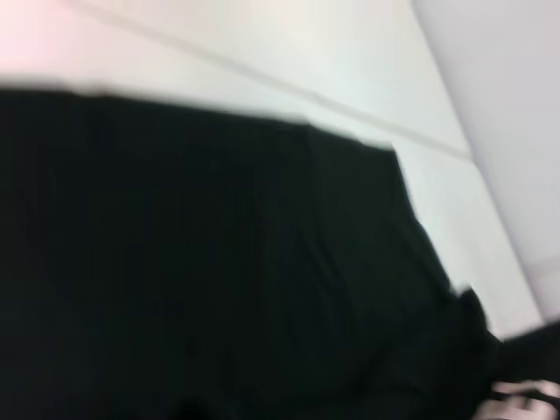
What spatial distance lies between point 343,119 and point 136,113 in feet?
0.975

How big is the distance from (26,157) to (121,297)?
8.9 centimetres

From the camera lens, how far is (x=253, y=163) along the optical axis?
0.432 m

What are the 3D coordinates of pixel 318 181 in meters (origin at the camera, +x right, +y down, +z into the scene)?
(0.042, -0.030, 0.497)

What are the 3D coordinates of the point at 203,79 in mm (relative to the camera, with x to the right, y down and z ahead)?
(-57, -108, 429)

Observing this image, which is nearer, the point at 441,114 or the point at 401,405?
the point at 401,405

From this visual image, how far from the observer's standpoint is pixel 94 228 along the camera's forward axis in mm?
297

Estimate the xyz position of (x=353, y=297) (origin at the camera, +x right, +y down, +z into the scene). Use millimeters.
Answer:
(69, 73, 463)

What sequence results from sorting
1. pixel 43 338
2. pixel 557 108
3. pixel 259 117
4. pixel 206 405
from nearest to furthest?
pixel 43 338
pixel 206 405
pixel 259 117
pixel 557 108

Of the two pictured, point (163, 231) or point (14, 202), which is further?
point (163, 231)

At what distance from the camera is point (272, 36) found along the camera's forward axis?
0.545 metres

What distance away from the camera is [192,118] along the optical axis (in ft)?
1.304

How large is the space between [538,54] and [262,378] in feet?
2.645

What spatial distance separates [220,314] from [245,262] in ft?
0.162

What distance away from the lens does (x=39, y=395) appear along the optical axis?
0.241 metres

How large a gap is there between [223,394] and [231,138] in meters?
0.197

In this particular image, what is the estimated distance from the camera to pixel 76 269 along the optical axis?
278 mm

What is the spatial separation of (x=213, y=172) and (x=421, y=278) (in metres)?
0.286

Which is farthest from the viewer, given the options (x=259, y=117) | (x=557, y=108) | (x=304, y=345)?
(x=557, y=108)

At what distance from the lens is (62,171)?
11.64 inches

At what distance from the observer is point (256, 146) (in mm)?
445

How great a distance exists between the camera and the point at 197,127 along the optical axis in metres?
0.398
